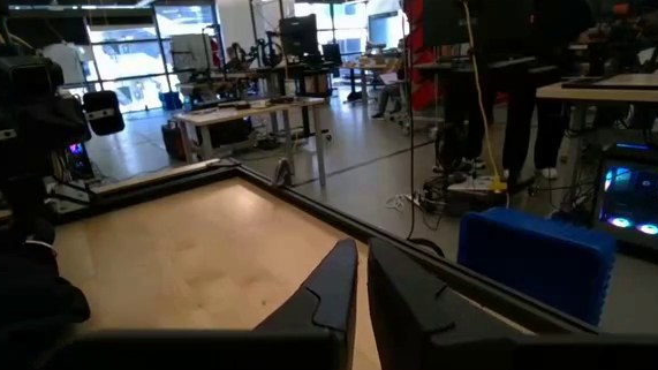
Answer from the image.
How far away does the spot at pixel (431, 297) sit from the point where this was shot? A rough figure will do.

~0.07 meters

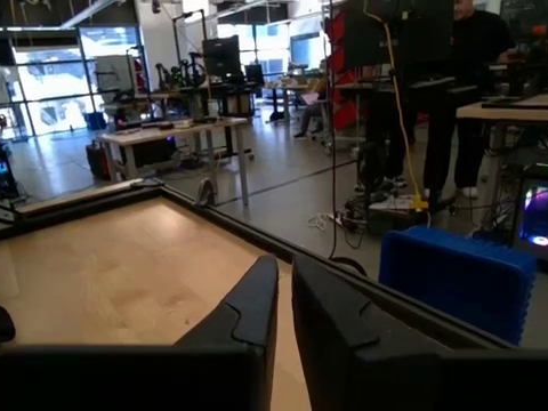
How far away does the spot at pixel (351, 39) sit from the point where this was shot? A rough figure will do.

~2.55 meters

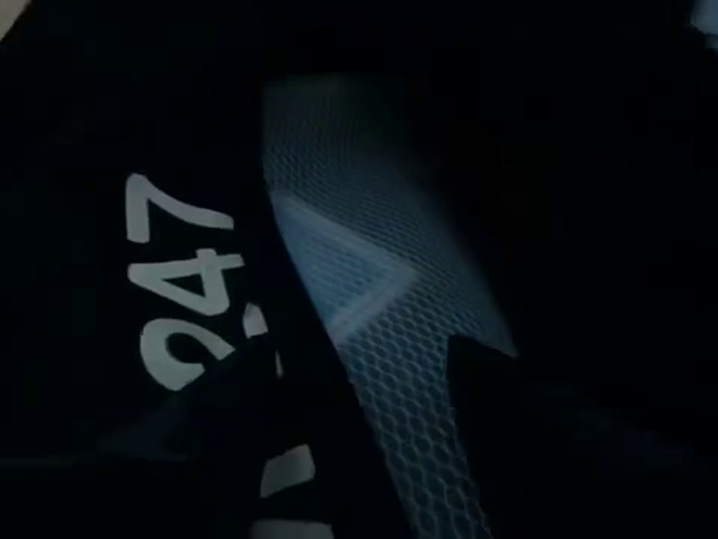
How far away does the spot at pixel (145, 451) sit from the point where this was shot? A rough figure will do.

~0.06 meters

